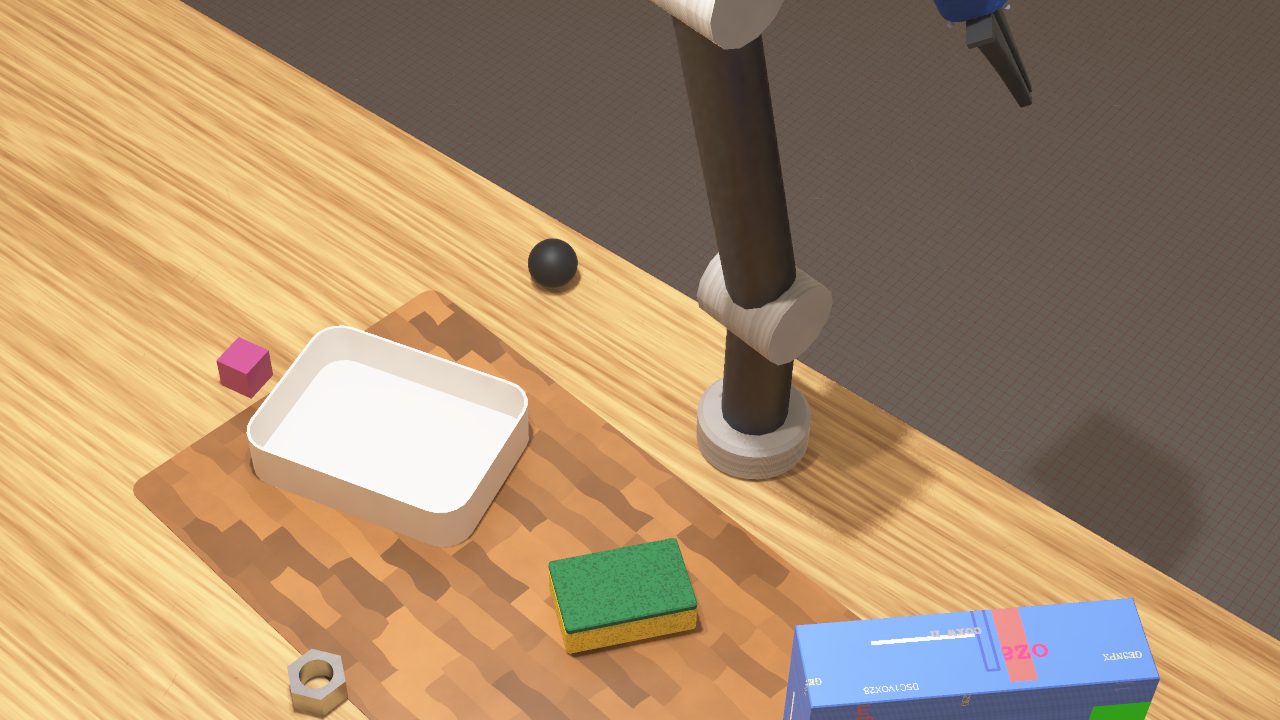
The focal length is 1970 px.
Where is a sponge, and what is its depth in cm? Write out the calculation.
Pixel: (622, 595)
Edge pixels: (555, 608), (690, 581)
Size in the image = sqrt((690 - 555)^2 + (608 - 581)^2) = 138 px
Actual size: about 10.1 cm
Depth = focal length * actual size / size in the image = 1970 * 10.1 / 138 = 144.2 cm
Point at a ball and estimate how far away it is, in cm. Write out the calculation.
Pixel: (552, 263)
Edge pixels: (535, 245), (569, 280)
Size in the image = sqrt((569 - 535)^2 + (280 - 245)^2) = 49 px
Actual size: about 4.1 cm
Depth = focal length * actual size / size in the image = 1970 * 4.1 / 49 = 164.8 cm
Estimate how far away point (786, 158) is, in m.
2.868
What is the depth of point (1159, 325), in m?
2.654
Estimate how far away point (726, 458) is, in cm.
153.9
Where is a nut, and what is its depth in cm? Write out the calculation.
Pixel: (311, 669)
Edge pixels: (290, 686), (344, 677)
Size in the image = sqrt((344 - 290)^2 + (686 - 677)^2) = 55 px
Actual size: about 3.8 cm
Depth = focal length * actual size / size in the image = 1970 * 3.8 / 55 = 136.1 cm
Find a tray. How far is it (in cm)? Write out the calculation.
Pixel: (390, 435)
Edge pixels: (273, 389), (506, 477)
Size in the image = sqrt((506 - 273)^2 + (477 - 389)^2) = 249 px
Actual size: about 20.2 cm
Depth = focal length * actual size / size in the image = 1970 * 20.2 / 249 = 159.8 cm
